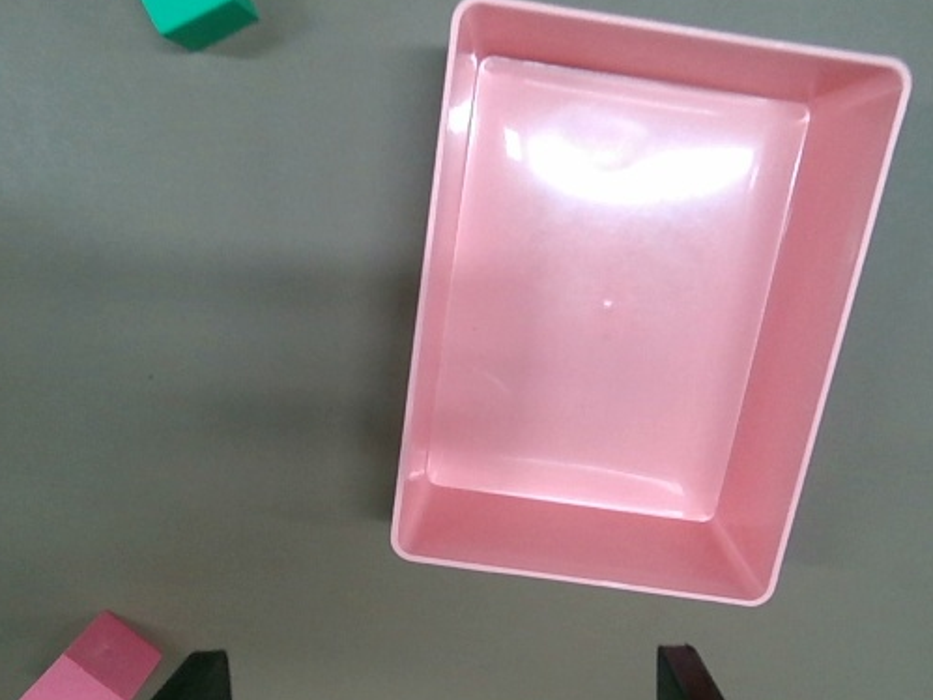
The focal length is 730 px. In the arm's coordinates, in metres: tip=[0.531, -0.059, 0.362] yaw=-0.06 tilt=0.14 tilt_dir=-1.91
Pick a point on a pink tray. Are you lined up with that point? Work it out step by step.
Pink tray: at (657, 193)
Going straight down, the gripper lands at: (491, 353)
Error right in the image: about 0.111 m
Error up in the image: about 0.108 m
Image right, in the arm's axes = (cos(yaw), sin(yaw)) = (cos(-0.06), sin(-0.06)) = (0.998, -0.060)
Image up, in the arm's axes = (-sin(yaw), cos(yaw)) = (0.060, 0.998)
Move = error right * image right + error up * image up = 0.111 * (0.998, -0.060) + 0.108 * (0.060, 0.998) = (0.117, 0.101) m
Goal = tip + move = (0.531, -0.059) + (0.117, 0.101) = (0.648, 0.042) m
Length of the move = sqrt(0.117^2 + 0.101^2) = 0.155 m
Lined up (within 0.02 m)? 0.155 >= 0.02, so no
